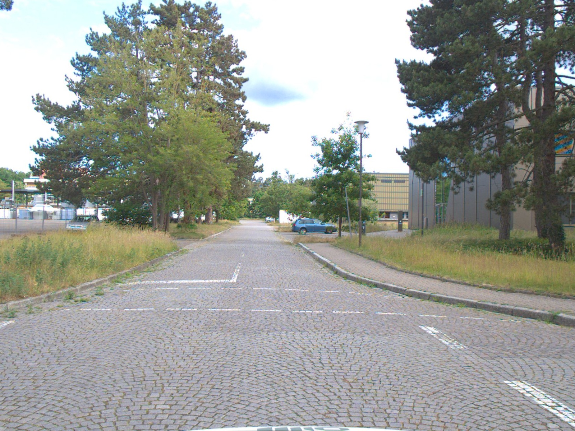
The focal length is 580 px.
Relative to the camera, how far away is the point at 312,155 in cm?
3818

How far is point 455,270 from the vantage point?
15127mm

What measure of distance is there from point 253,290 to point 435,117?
2068 centimetres

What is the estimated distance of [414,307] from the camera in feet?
36.0

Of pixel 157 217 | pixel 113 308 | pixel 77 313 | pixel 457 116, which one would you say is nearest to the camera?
pixel 77 313

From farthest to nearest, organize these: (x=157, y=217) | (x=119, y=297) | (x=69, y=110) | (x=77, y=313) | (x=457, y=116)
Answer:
(x=69, y=110), (x=157, y=217), (x=457, y=116), (x=119, y=297), (x=77, y=313)

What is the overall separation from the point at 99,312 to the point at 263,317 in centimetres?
268

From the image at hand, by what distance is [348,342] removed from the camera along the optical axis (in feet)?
24.3

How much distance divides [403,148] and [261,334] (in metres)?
24.0

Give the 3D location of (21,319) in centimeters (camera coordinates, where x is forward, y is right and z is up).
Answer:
(891, -413, -154)

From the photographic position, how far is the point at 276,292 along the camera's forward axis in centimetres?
1222

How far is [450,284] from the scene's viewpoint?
14.0m

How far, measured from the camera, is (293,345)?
707 cm

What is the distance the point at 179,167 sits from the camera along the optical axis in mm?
39874

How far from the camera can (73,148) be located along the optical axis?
41.9 metres

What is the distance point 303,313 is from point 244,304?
1482 millimetres

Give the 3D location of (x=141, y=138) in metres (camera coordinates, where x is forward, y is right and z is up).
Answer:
(38.97, -9.88, 4.94)

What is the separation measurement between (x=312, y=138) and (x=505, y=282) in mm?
24703

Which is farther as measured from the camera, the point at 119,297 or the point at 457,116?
the point at 457,116

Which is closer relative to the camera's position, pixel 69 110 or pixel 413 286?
pixel 413 286

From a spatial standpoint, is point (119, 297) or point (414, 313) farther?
point (119, 297)

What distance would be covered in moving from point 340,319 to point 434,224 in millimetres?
40461

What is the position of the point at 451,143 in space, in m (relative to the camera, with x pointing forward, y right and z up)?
(25.26, 7.07, 2.96)
